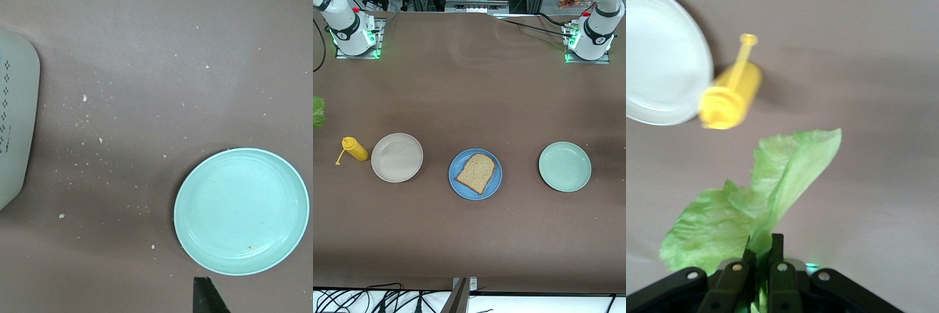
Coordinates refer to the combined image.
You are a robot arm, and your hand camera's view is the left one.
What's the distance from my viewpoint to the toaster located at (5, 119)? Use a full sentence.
The toaster located at (5, 119) lies at roughly 342 millimetres from the camera.
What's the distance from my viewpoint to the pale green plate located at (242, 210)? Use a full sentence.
The pale green plate located at (242, 210) lies at roughly 533 millimetres from the camera.
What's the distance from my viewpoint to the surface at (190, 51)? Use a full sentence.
The surface at (190, 51) lies at roughly 486 millimetres from the camera.
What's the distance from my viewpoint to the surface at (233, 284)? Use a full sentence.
The surface at (233, 284) lies at roughly 562 millimetres from the camera.
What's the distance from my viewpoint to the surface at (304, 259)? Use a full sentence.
The surface at (304, 259) lies at roughly 563 millimetres from the camera.
